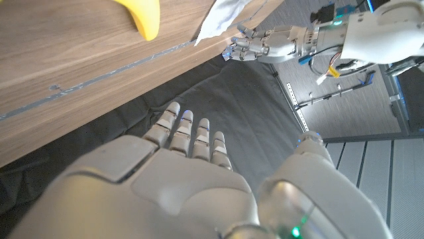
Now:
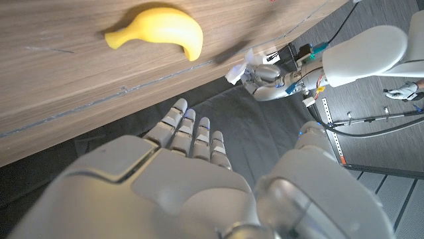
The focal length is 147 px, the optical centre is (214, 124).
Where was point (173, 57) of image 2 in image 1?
[124, 38]
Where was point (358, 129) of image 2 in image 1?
[319, 106]
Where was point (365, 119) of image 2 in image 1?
[324, 97]
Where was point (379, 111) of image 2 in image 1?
[334, 88]
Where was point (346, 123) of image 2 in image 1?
[309, 103]
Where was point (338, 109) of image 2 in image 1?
[301, 91]
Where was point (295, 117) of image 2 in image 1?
[267, 102]
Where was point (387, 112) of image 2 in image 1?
[339, 88]
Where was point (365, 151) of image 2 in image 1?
[326, 125]
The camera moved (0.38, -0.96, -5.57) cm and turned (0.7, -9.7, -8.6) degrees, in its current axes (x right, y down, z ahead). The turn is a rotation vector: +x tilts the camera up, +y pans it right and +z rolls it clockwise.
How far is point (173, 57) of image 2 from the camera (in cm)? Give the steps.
Same point in image 1: (124, 38)
Lens distortion: small, but non-square pixels can throw off triangulation
Depth by eye: about 31.0 cm
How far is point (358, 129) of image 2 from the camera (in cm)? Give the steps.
Same point in image 1: (319, 106)
Lens distortion: small
With the camera's turn undone = (319, 106) rotated by (-0.7, 9.7, 8.6) degrees = (364, 126)
Disparity in x = 364 - 358 = 6 px, too small to triangulate
Depth by eye: about 170.9 cm
